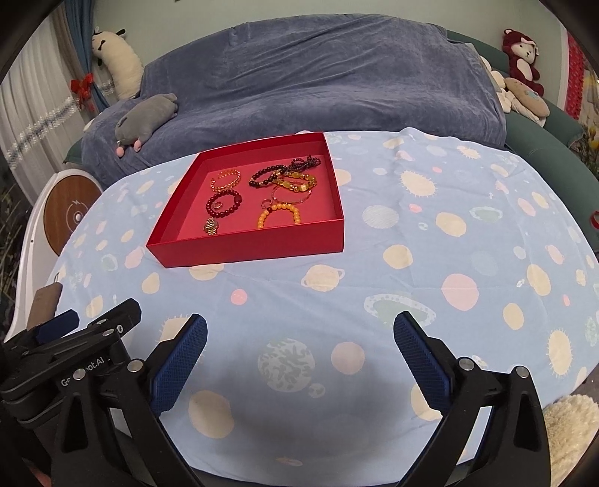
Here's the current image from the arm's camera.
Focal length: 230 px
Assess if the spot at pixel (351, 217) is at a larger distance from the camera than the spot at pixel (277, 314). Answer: Yes.
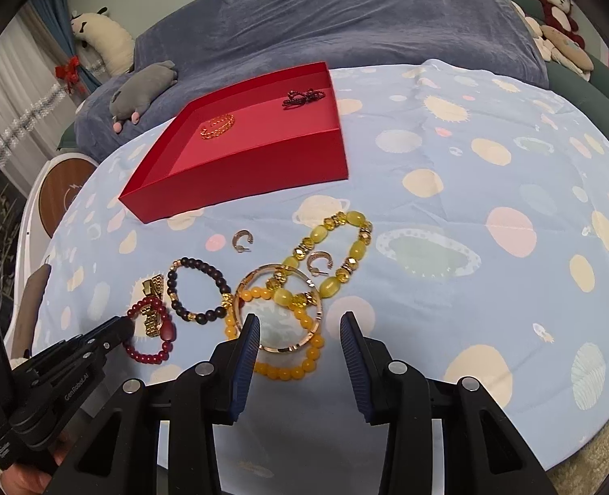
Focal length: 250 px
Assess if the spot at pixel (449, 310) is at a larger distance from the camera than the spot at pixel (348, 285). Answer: No.
